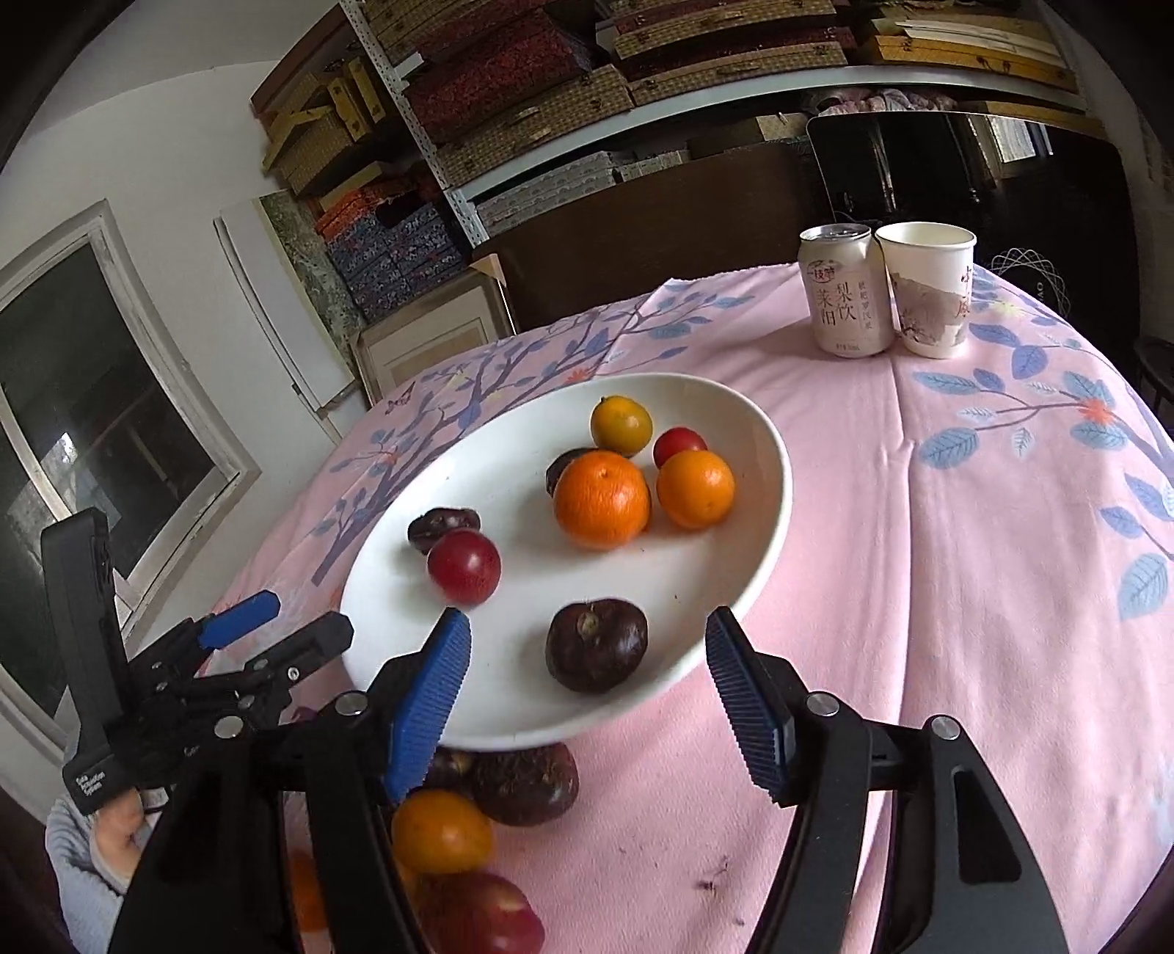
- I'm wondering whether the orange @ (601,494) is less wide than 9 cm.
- Yes
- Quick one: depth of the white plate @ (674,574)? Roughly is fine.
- Around 20 cm
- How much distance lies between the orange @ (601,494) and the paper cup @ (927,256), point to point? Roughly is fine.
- Around 24 cm
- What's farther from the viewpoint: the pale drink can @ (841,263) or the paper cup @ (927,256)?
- The pale drink can
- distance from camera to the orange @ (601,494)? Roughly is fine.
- Around 21 cm
